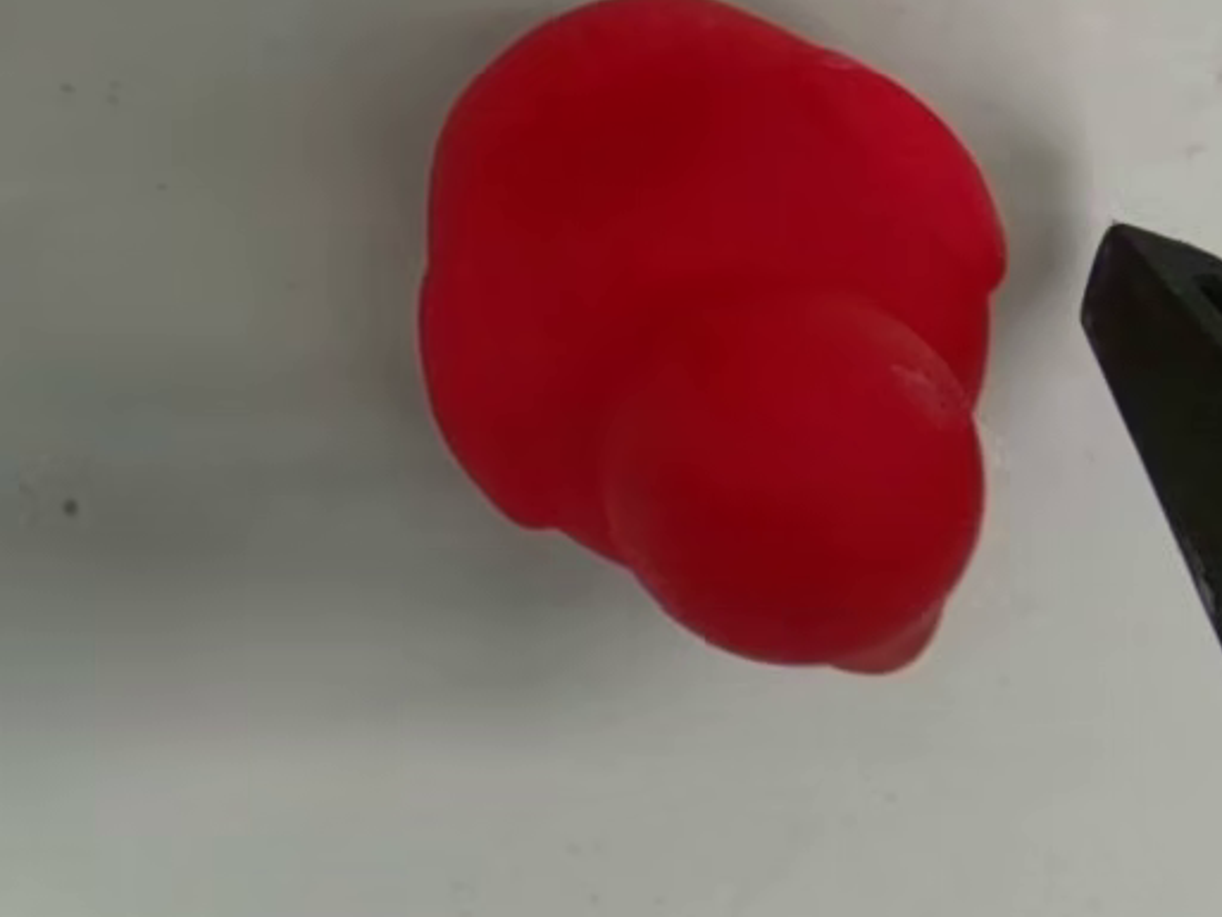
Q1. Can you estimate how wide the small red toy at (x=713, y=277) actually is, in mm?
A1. 43 mm

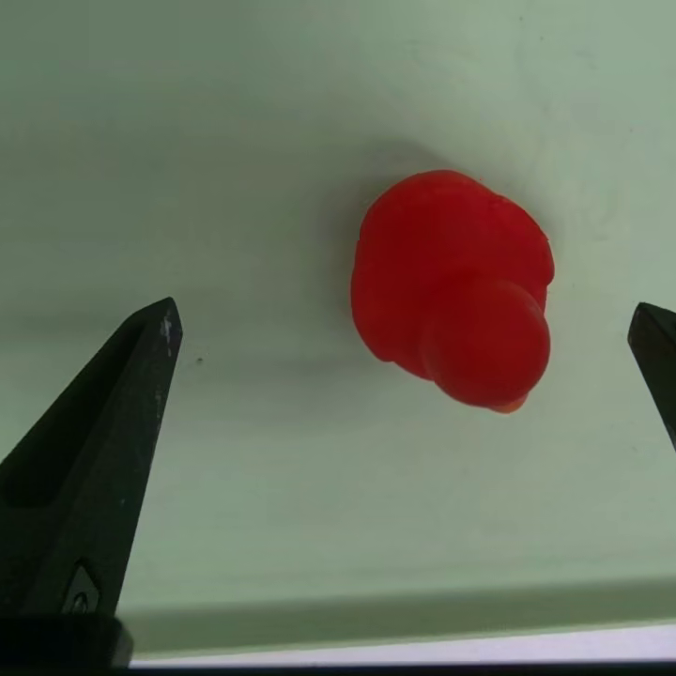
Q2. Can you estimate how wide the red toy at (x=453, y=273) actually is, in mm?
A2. 45 mm

